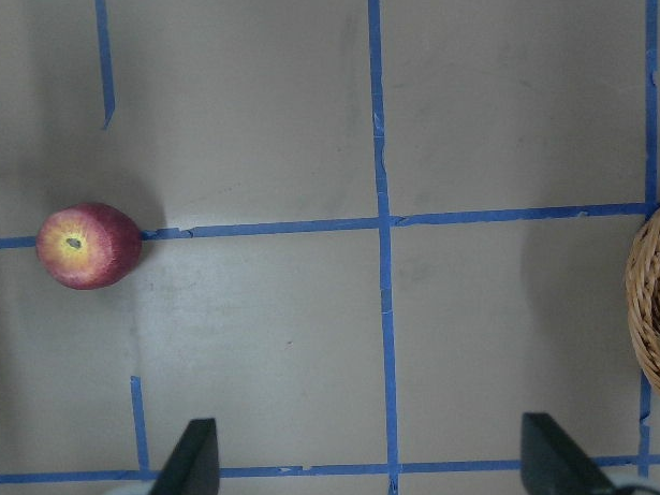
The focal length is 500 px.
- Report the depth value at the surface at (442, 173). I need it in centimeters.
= 44.5
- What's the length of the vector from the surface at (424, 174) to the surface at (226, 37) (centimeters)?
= 21.3
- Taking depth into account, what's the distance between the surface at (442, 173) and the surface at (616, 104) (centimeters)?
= 15.9
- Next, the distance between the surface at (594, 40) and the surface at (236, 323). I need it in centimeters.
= 40.3
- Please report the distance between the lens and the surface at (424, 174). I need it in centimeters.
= 44.6
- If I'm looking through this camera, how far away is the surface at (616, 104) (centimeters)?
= 43.1
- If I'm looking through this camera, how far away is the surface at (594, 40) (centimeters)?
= 42.6
